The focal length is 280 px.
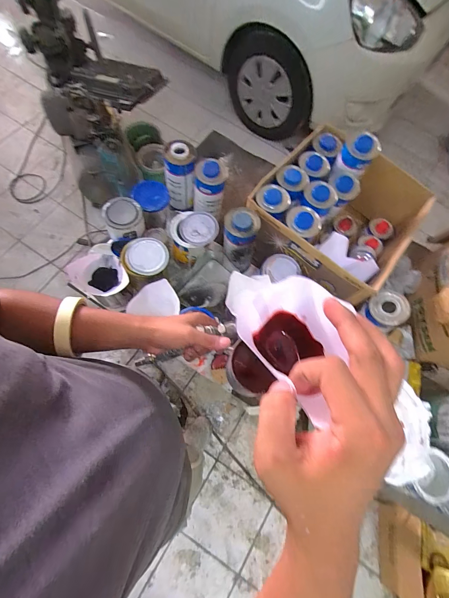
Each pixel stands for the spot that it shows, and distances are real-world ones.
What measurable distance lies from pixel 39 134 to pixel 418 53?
96.66 inches

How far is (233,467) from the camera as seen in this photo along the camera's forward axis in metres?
1.337

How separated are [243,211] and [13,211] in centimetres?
174.0

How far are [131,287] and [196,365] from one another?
283 mm

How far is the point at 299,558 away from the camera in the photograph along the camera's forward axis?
18.1 centimetres

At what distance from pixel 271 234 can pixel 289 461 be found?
621 mm

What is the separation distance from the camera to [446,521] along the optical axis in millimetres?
677

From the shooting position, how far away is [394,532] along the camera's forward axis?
1.248 metres

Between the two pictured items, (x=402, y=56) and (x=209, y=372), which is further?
(x=402, y=56)

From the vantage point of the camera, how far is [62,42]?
1.312 metres

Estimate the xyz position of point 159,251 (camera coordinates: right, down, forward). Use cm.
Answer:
(-15.8, -11.4, 69.0)

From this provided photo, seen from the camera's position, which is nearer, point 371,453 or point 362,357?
point 371,453

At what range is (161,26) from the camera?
79.73 inches

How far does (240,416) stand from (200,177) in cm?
114.7

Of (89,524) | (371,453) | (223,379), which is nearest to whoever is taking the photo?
(371,453)

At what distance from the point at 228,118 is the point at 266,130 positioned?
1.135ft

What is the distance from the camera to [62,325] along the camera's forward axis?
0.395 metres

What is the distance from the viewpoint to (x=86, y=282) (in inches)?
27.54

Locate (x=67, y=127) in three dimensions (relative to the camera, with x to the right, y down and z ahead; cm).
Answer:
(-72.7, -79.5, 132.0)

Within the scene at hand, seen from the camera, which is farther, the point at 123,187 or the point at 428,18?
the point at 428,18

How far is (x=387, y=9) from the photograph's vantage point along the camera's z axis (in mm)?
1395

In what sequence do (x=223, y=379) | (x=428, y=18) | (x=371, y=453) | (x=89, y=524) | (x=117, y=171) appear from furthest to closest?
(x=428, y=18), (x=117, y=171), (x=223, y=379), (x=89, y=524), (x=371, y=453)

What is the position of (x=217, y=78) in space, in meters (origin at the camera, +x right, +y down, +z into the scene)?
(-0.051, -1.609, 2.078)
